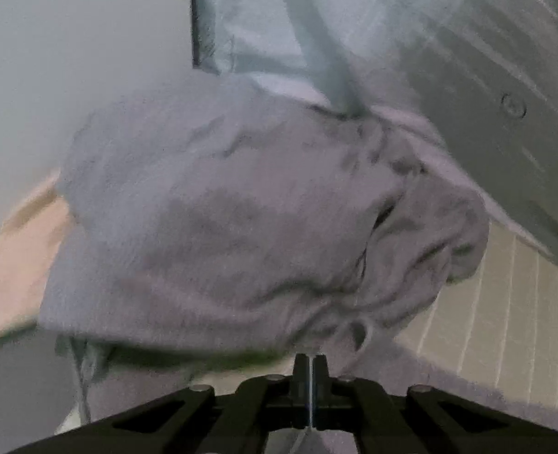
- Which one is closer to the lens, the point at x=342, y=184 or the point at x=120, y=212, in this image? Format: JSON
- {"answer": "point at x=120, y=212"}
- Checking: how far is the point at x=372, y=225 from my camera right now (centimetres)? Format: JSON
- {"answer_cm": 23.7}
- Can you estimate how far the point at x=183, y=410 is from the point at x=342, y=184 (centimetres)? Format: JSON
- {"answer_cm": 19.9}
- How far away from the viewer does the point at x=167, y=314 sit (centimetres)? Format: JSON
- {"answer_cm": 17.7}
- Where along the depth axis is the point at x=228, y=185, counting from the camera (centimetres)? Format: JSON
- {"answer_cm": 22.4}
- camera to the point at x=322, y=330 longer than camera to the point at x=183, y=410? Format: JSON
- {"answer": true}
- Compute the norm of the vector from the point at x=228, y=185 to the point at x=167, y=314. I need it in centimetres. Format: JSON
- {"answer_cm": 9.1}
